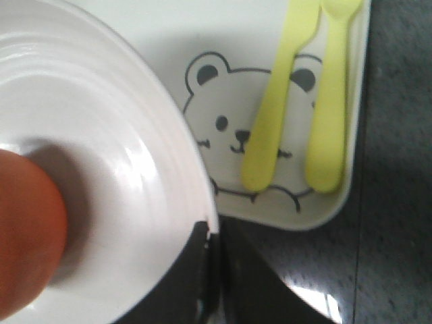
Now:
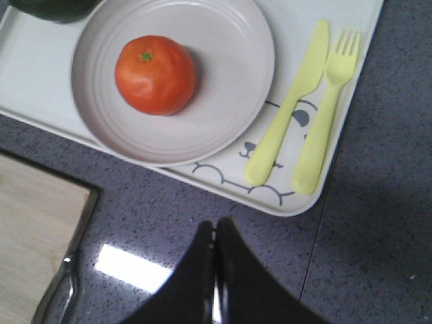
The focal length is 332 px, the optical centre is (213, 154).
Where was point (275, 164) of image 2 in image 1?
[280, 153]
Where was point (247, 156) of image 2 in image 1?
[241, 150]
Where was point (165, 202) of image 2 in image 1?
hidden
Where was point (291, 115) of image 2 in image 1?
[290, 80]
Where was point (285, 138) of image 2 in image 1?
[286, 115]
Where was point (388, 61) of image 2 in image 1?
out of view
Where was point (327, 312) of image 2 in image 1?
out of view
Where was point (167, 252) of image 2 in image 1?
hidden
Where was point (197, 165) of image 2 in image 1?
hidden
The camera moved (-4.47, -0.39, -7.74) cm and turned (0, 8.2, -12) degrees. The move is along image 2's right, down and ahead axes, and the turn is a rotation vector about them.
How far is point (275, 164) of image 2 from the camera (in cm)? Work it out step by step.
Same point in image 1: (280, 153)
Lens distortion: small
Without the rotation = (280, 153) rotated by (0, -8.2, 12) degrees = (231, 162)
Shift in x = 231 − 275 = -44 px
Pixels from centre = 231 − 213 = 18 px
Depth = (focal length × move right − pixels from centre × move ahead) ÷ shift = (332 × (-4.47) − 18 × (-7.74)) ÷ (-44) = (-1484.04 − (-139.32)) ÷ (-44) = -1344.72 ÷ (-44) = 30.6 cm
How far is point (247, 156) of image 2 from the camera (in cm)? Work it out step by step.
Same point in image 1: (241, 150)
Lens distortion: small
Without the rotation = (241, 150) rotated by (0, -8.2, 12) degrees = (194, 151)
Shift in x = 194 − 247 = -53 px
Pixels from centre = 194 − 213 = -19 px
Depth = (focal length × move right − pixels from centre × move ahead) ÷ shift = (332 × (-4.47) − (-19) × (-7.74)) ÷ (-53) = (-1484.04 − 147.06) ÷ (-53) = -1631.1 ÷ (-53) = 30.8 cm
